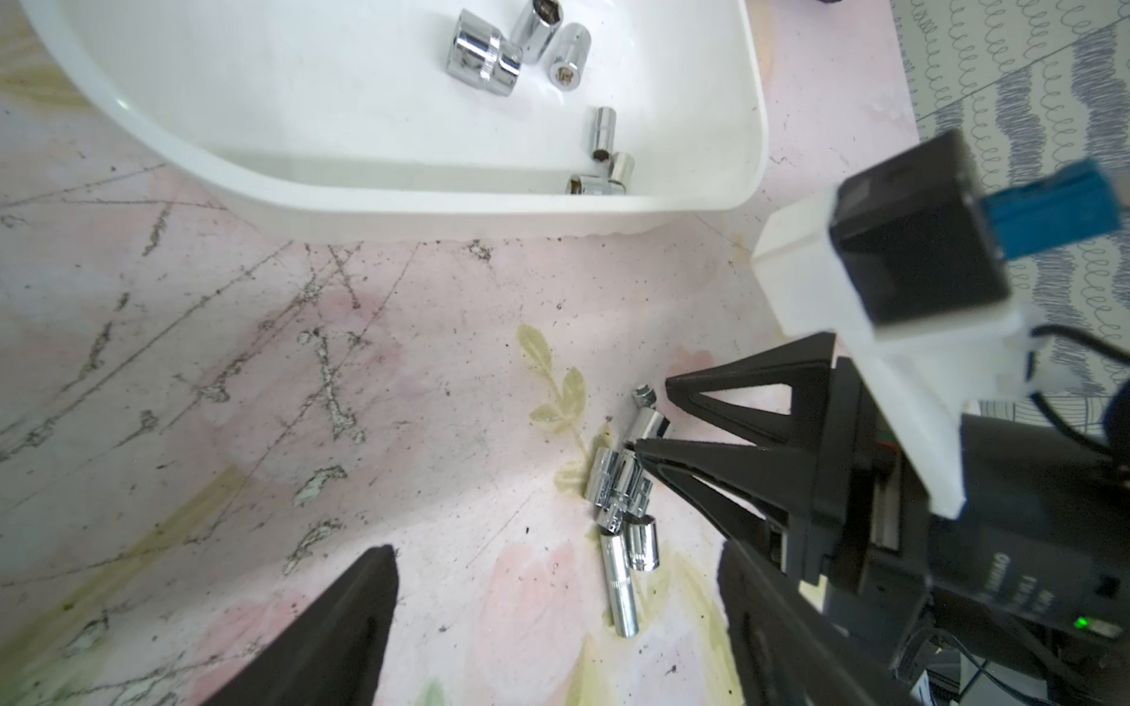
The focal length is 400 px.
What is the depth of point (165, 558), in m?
0.126
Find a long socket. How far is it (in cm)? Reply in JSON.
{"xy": [617, 588], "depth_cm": 19.7}
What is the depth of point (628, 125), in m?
0.240
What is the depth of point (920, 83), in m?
0.528
